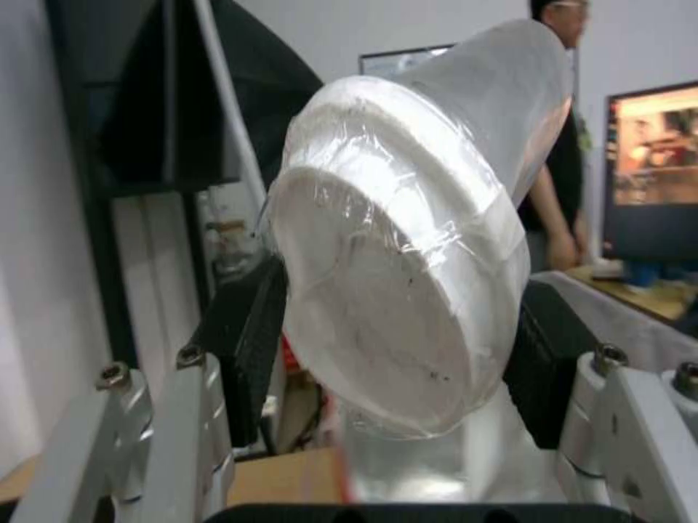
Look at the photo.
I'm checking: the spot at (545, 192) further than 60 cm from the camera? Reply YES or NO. YES
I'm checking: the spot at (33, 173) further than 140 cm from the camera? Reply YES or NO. NO
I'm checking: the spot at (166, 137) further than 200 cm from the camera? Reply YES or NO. NO
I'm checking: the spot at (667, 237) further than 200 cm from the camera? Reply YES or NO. NO
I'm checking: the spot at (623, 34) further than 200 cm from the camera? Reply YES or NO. YES
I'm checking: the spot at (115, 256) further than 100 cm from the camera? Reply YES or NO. NO
